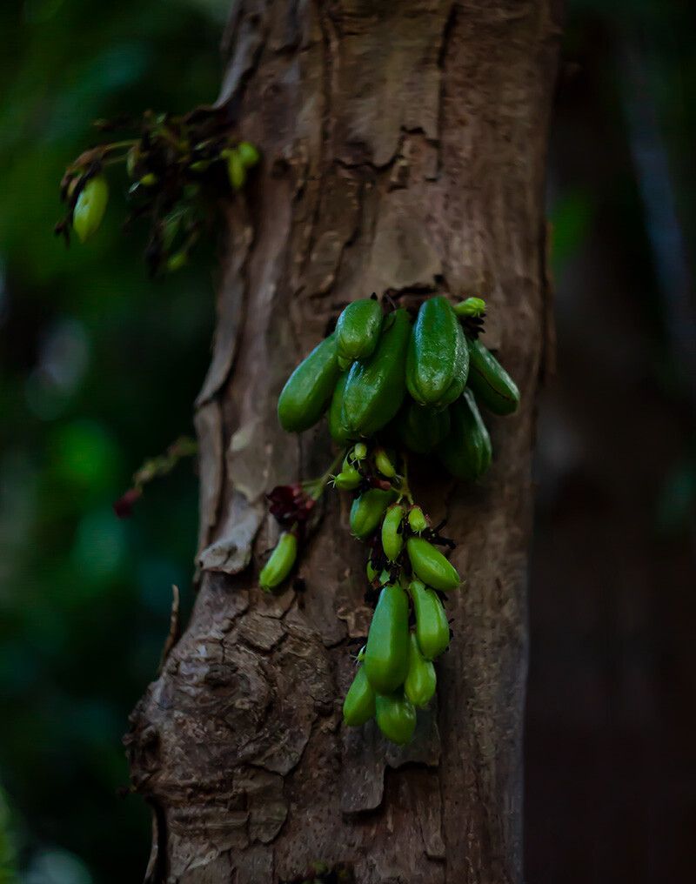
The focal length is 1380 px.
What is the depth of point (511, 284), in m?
0.75
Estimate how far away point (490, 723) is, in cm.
68.5
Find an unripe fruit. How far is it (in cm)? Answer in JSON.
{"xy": [388, 641], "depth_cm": 62.2}
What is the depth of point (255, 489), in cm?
73.0
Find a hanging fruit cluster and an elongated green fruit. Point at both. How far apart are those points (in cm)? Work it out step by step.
Hanging fruit cluster: pixel (376, 440), depth: about 67.4 cm
Elongated green fruit: pixel (378, 381), depth: about 64.5 cm
Difference in the image plane: about 2.8 cm
Depth difference = 67.4 - 64.5 = 2.9 cm
Total distance = sqrt(difference in the image plane^2 + depth difference^2) = sqrt(2.8^2 + 2.9^2) = 4.0 cm
